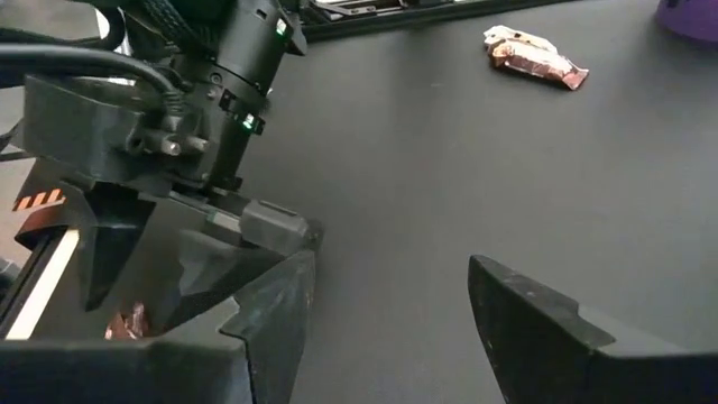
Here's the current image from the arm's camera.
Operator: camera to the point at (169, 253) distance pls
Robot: 26.9 cm
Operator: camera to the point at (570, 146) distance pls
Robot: 29.8 cm
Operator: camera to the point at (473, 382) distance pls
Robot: 19.0 cm
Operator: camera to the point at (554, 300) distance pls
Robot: 7.5 cm
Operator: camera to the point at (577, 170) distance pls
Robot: 28.0 cm
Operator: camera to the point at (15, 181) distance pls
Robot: 171.0 cm
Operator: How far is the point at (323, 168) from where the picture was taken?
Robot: 31.2 cm
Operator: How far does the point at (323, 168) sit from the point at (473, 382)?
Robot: 19.6 cm
